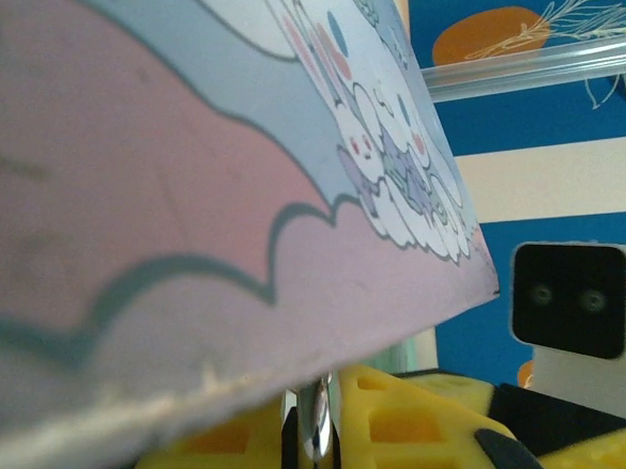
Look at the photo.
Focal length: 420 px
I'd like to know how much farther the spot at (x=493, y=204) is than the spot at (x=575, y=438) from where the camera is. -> About 49.2 cm.
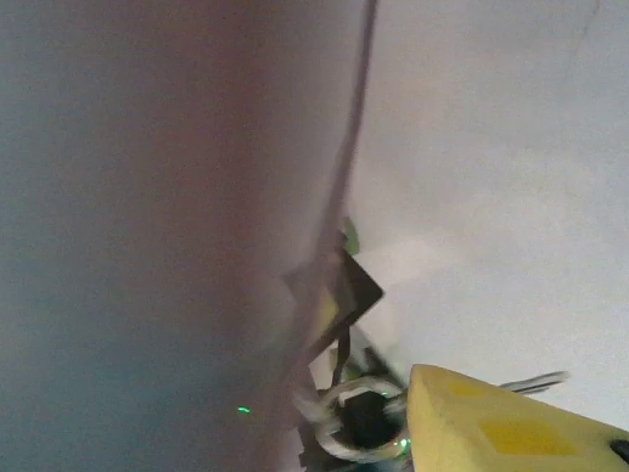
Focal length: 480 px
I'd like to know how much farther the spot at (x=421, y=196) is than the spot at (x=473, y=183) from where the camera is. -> About 7.5 cm.
